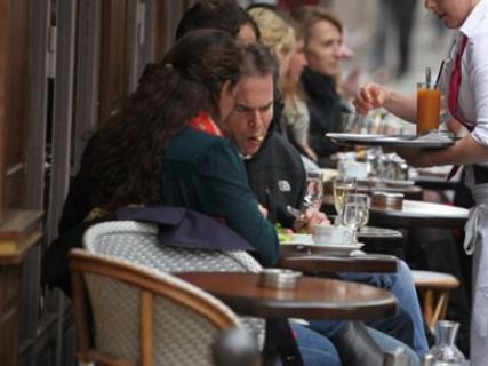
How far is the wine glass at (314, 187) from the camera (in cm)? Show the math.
Opposite edges: (317, 171), (312, 208)
True span ≈ 13.0 cm
Span in the image = √((317 - 312)² + (208 - 171)²) = 37 px
Focal length ≈ 4070 px
Depth = focal length × true span / span in the image = 4070 × 13.0 / 37 = 1430.0 cm
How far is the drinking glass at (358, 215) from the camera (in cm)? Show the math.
Opposite edges: (358, 193), (358, 231)
True span ≈ 12.2 cm
Span in the image = 231 - 193 = 38 px
Depth = focal length × true span / span in the image = 4070 × 12.2 / 38 = 1306.7 cm
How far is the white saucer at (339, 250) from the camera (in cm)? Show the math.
Opposite edges: (307, 250), (361, 249)
True span ≈ 16.6 cm
Span in the image = √((361 - 307)² + (250 - 249)²) = 54 px
Depth = focal length × true span / span in the image = 4070 × 16.6 / 54 = 1251.1 cm
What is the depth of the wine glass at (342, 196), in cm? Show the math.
Opposite edges: (337, 177), (338, 214)
True span ≈ 12.5 cm
Span in the image = √((338 - 337)² + (214 - 177)²) = 37 px
Depth = focal length × true span / span in the image = 4070 × 12.5 / 37 = 1375.0 cm
